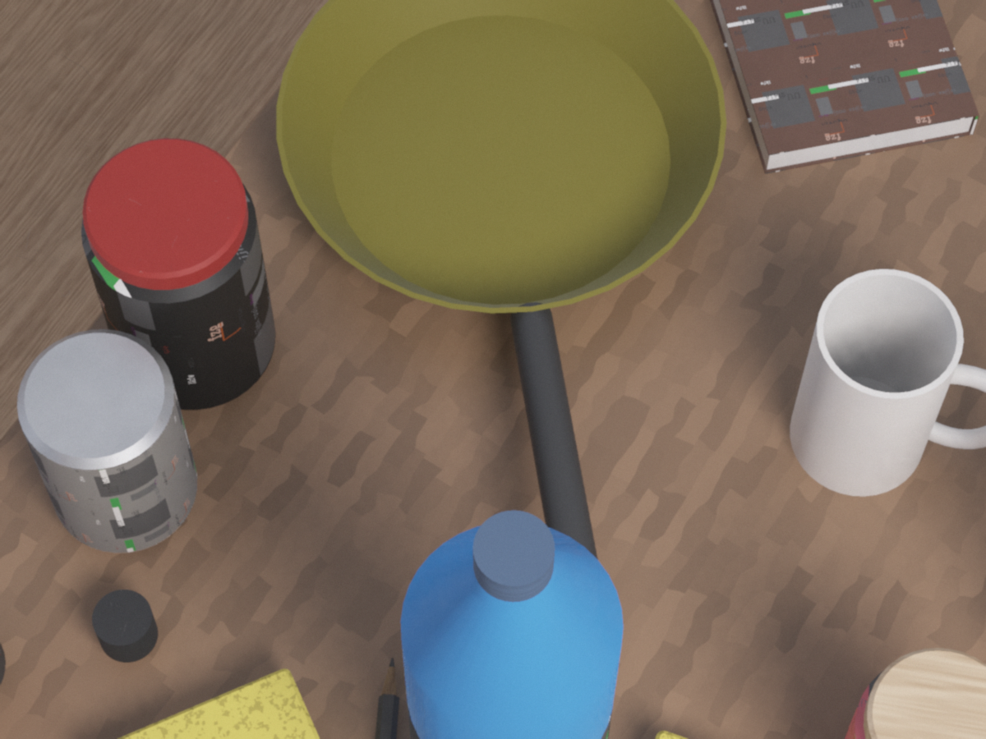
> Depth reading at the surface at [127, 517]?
116.6 cm
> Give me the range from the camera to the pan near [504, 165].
130.7 cm
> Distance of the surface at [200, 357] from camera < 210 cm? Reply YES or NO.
YES
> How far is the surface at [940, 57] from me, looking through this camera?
132.0 cm
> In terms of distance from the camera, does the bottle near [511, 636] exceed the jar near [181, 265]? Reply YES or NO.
NO
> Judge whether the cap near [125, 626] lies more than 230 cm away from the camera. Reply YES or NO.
NO
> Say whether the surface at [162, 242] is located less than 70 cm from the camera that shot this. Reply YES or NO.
NO
